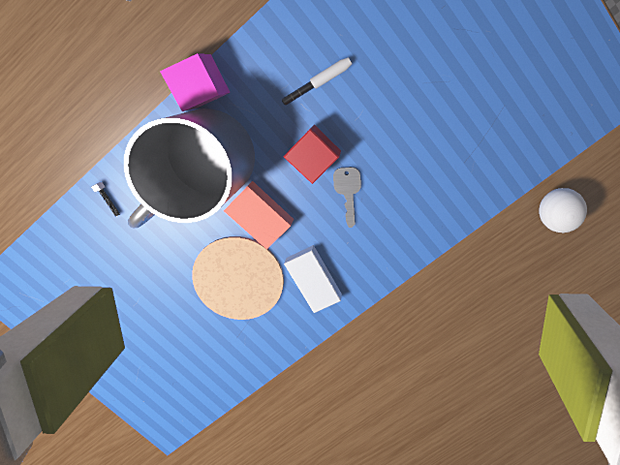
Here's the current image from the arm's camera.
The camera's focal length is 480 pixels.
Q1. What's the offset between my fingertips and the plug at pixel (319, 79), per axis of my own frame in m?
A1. 0.038 metres left, then 0.033 metres up, then 0.315 metres forward

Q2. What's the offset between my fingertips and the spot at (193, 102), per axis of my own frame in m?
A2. 0.135 metres left, then 0.018 metres up, then 0.289 metres forward

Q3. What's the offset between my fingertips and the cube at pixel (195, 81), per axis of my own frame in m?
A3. 0.131 metres left, then 0.033 metres up, then 0.290 metres forward

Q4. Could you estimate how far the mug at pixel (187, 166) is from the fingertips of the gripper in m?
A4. 0.355 metres

